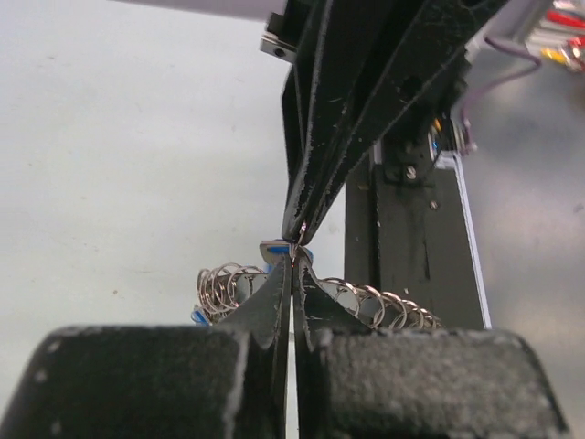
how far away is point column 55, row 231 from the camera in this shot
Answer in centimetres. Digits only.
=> 41.1
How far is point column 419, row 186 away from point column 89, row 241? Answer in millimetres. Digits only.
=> 419
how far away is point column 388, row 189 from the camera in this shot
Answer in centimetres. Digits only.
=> 47.8
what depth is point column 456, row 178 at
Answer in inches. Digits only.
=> 19.7
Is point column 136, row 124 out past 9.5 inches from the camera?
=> Yes.
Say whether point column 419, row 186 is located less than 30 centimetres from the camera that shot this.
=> No.
